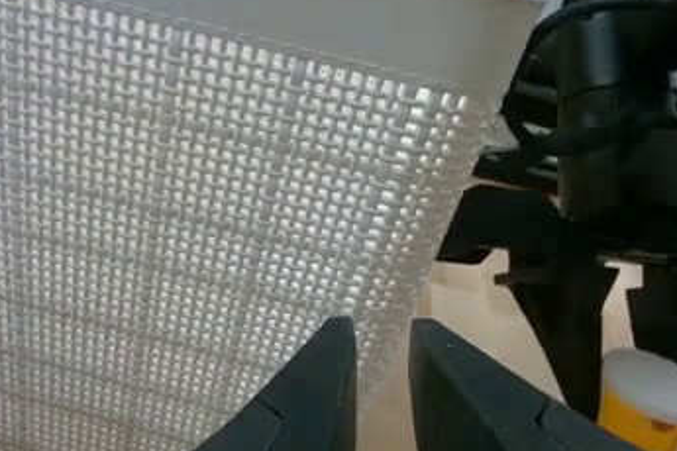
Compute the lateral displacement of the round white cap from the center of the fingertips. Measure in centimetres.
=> Right: 13.1 centimeters.
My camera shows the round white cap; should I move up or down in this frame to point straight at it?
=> Down.
